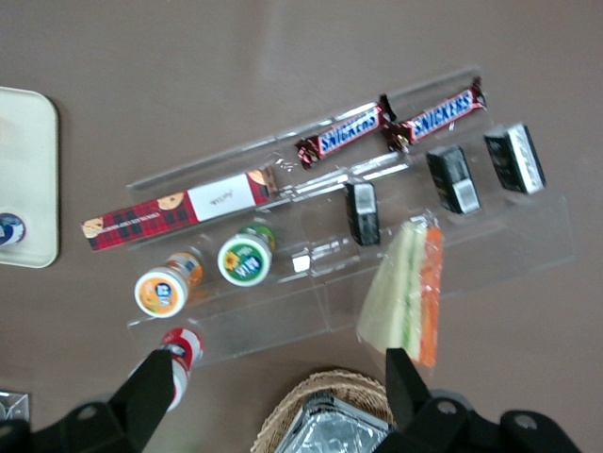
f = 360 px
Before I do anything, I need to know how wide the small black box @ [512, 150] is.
roughly 1.8 inches
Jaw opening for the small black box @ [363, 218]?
roughly 1.3 inches
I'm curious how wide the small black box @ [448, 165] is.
roughly 1.6 inches
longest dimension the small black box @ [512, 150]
roughly 3.1 inches
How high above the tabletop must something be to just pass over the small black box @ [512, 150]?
roughly 5.7 inches
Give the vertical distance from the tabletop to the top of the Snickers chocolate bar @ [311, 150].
roughly 2.0 inches
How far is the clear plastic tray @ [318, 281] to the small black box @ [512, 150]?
roughly 12.5 inches
